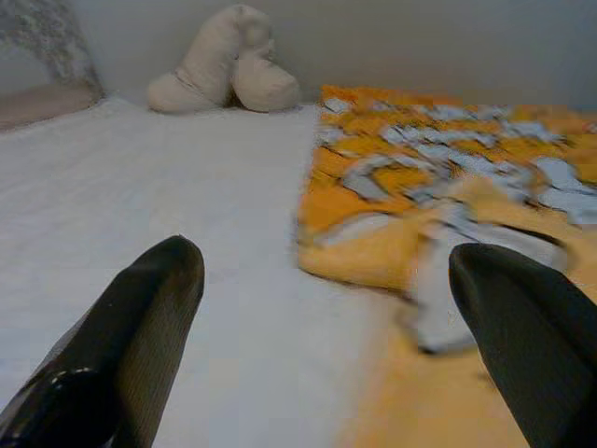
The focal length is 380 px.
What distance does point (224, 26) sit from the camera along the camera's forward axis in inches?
42.09

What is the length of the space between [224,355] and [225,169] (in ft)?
1.44

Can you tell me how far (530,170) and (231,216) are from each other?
49.7cm

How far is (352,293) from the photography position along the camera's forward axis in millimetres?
357

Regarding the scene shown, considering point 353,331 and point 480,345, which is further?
point 353,331

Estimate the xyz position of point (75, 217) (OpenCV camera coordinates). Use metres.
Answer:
(-0.306, -0.007, 0.512)

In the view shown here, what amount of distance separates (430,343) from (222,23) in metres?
1.09

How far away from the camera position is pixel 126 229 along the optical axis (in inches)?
19.11

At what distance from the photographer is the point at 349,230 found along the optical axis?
1.487 feet

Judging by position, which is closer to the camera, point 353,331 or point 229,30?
point 353,331

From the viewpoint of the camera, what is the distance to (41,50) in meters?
1.09

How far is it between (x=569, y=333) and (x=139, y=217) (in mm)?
524

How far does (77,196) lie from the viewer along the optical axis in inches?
22.61

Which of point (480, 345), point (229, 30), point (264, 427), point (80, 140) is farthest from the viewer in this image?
point (229, 30)

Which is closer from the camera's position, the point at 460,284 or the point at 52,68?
the point at 460,284

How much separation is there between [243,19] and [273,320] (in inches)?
39.09

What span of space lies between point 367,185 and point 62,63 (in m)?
1.11

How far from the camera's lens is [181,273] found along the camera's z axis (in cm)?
8.6

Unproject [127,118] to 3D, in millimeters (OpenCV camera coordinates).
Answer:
(-461, -279, 1008)

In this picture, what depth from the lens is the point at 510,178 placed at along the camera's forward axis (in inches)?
23.11

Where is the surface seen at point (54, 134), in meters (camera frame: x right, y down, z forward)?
(-0.570, -0.203, 0.873)

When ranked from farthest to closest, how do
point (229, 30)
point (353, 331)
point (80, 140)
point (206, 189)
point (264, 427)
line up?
point (229, 30), point (80, 140), point (206, 189), point (353, 331), point (264, 427)

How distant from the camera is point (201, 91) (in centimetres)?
110.0
